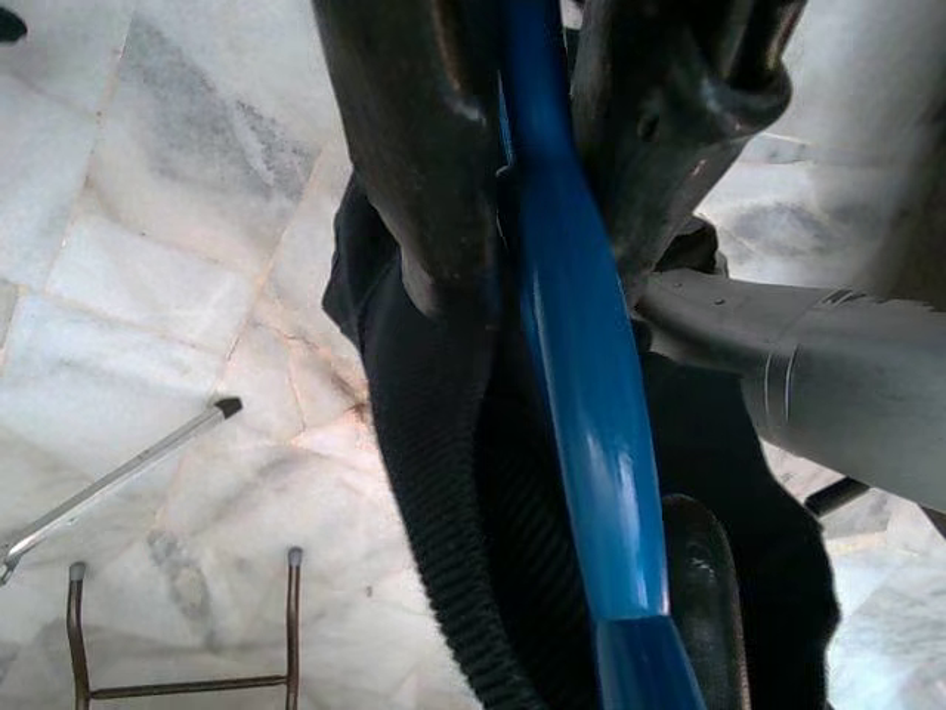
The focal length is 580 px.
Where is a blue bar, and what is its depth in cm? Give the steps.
Location: (577, 370)
Opposite edges: (537, 368), (637, 348)
Size in pixels = √((637 - 537)² + (368 - 348)²) = 102 px
Physical size ≈ 1.1 cm
Distance = focal length · physical size / size in pixels = 580 · 1.1 / 102 = 6.3 cm
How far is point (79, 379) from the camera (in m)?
0.854
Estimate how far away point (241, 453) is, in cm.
94.9
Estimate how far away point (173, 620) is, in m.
1.143
